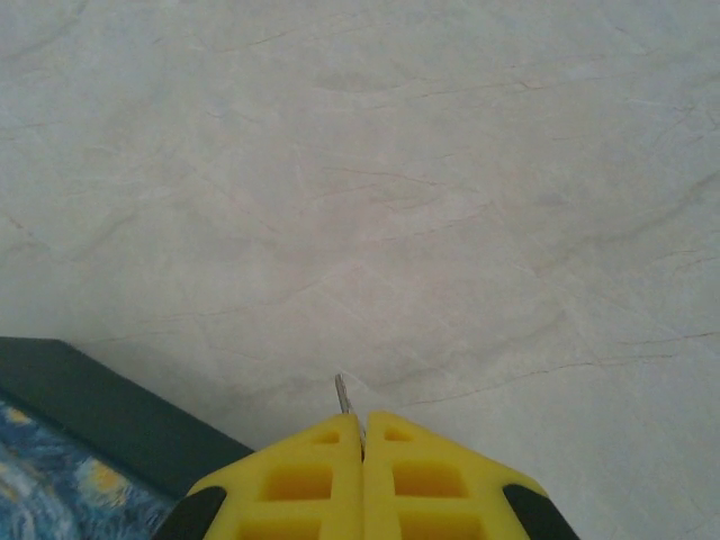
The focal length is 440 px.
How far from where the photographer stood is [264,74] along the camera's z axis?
238 millimetres

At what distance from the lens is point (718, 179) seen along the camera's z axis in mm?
198

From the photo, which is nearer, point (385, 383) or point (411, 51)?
point (385, 383)

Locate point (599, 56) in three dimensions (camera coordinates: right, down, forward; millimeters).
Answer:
(121, -106, 216)

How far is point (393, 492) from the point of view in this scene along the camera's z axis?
0.064 meters

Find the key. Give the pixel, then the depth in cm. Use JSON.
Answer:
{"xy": [340, 394], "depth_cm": 19.5}

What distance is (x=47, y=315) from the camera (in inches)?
8.83

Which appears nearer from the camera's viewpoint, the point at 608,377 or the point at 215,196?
the point at 608,377

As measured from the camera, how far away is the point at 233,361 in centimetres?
20.8

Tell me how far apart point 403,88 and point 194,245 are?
0.133 m

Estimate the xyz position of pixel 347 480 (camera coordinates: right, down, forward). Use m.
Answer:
(-0.001, 0.031, 0.066)

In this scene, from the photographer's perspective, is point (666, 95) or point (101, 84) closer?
point (666, 95)

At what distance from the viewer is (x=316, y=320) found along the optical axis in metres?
0.207

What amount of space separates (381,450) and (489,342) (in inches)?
5.25

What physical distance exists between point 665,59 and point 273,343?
0.233m

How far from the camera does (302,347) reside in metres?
0.205

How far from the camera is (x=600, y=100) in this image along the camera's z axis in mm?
212

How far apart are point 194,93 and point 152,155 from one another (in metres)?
0.041
